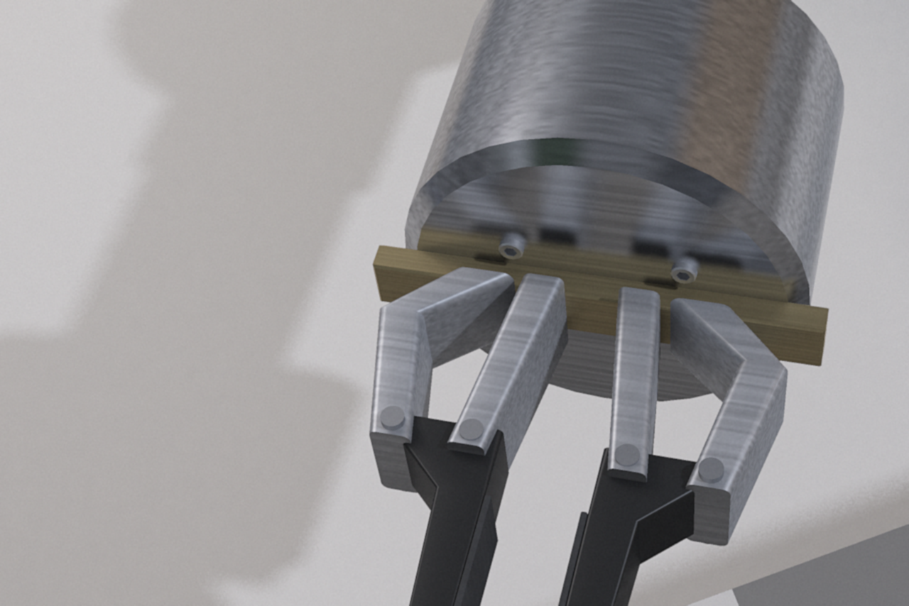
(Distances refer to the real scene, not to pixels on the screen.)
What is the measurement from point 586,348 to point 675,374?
19 millimetres

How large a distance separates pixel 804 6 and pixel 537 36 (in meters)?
0.277

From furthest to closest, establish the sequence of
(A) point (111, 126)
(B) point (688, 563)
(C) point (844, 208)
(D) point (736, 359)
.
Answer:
1. (A) point (111, 126)
2. (C) point (844, 208)
3. (B) point (688, 563)
4. (D) point (736, 359)

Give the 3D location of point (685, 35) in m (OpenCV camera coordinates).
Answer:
(0.044, -0.051, 0.337)

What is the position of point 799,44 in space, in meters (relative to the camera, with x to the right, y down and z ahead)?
(0.068, -0.051, 0.350)

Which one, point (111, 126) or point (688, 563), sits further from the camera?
point (111, 126)

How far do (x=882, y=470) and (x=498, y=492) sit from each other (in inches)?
7.64

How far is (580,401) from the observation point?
528 mm

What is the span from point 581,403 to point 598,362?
158 millimetres

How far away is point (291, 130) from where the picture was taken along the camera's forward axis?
62.8 centimetres

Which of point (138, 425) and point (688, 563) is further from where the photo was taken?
point (138, 425)

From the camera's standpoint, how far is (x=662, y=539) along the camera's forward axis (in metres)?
0.320

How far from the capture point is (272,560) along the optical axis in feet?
1.720

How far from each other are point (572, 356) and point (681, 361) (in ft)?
0.099

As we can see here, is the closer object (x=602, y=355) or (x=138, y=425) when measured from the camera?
(x=602, y=355)

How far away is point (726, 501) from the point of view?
12.31 inches

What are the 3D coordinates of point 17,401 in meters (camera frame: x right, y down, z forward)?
(-0.145, 0.033, 0.588)

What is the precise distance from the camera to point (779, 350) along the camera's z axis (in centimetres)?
34.1

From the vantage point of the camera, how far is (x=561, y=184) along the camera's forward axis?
328mm

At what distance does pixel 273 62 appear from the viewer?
65.2 centimetres

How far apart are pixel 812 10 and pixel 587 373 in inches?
10.40

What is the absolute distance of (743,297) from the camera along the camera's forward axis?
0.339 m

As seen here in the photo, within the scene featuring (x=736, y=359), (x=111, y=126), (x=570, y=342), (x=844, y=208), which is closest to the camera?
(x=736, y=359)
